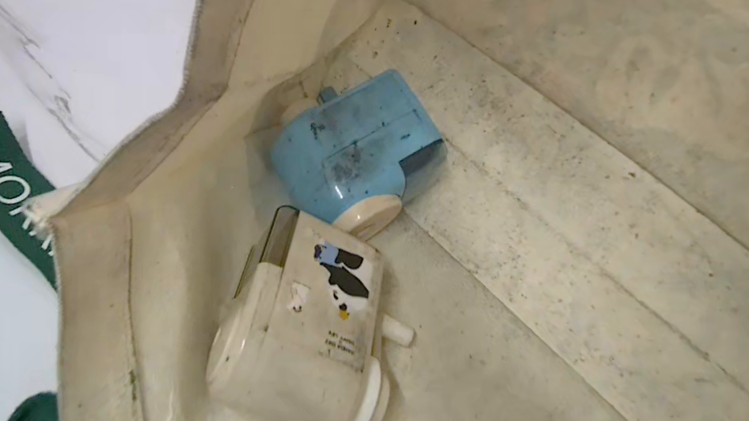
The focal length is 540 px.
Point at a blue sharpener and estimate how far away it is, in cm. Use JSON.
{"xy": [348, 152], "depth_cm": 28.7}
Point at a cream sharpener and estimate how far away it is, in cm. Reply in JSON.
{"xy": [309, 342], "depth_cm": 23.0}
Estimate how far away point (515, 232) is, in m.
0.317
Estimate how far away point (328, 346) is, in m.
0.232
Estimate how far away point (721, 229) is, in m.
0.278
